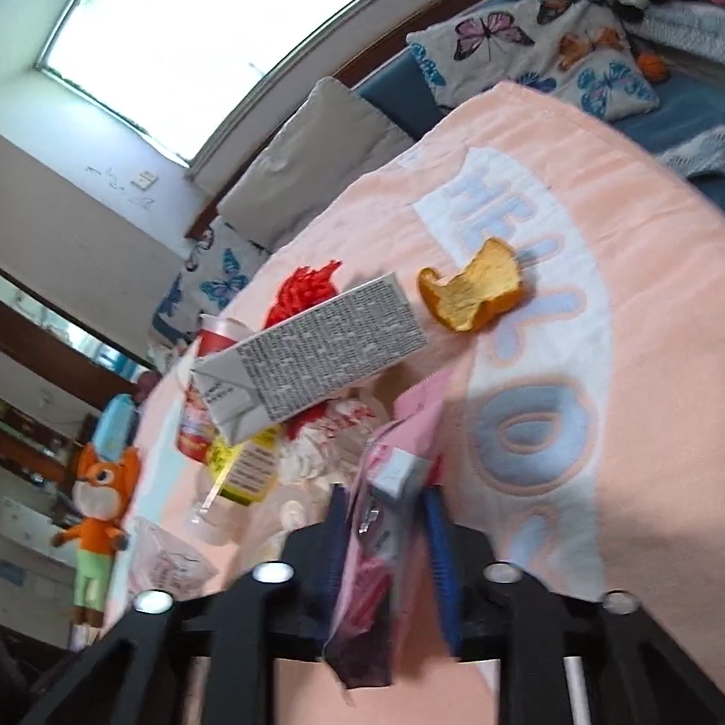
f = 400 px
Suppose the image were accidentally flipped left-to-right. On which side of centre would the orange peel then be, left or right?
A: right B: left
B: left
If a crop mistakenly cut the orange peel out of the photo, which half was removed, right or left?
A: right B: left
A: right
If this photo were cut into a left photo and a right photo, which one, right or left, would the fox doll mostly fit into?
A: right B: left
B: left
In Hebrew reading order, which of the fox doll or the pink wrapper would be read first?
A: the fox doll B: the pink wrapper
B: the pink wrapper
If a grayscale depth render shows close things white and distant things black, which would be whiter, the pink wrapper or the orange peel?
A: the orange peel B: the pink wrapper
B: the pink wrapper
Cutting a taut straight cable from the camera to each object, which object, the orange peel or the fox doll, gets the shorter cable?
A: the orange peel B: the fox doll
A: the orange peel
